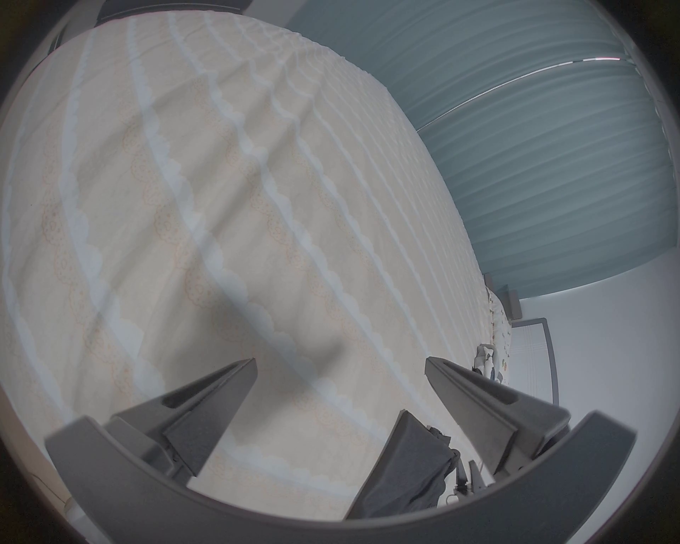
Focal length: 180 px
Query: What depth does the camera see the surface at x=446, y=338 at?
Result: 35.8 centimetres.
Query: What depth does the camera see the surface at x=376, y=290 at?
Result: 21.9 centimetres.
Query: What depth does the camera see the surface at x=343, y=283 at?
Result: 18.6 centimetres.
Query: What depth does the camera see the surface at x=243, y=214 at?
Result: 12.8 centimetres.
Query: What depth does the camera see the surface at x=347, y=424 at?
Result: 14.6 centimetres.
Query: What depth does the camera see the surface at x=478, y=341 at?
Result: 62.2 centimetres.
